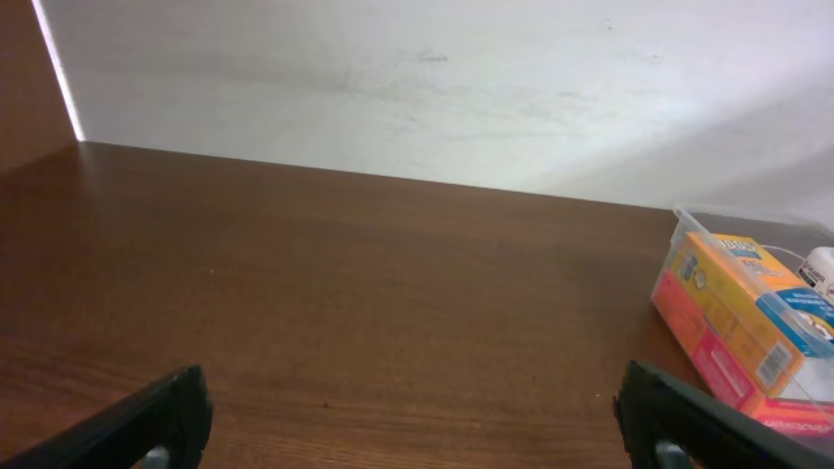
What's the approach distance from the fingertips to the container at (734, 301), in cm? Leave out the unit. 18.6
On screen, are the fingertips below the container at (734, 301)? yes
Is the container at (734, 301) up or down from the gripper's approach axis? down
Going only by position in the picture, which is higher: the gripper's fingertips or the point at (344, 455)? the gripper's fingertips
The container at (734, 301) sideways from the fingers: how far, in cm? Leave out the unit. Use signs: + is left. -23.4
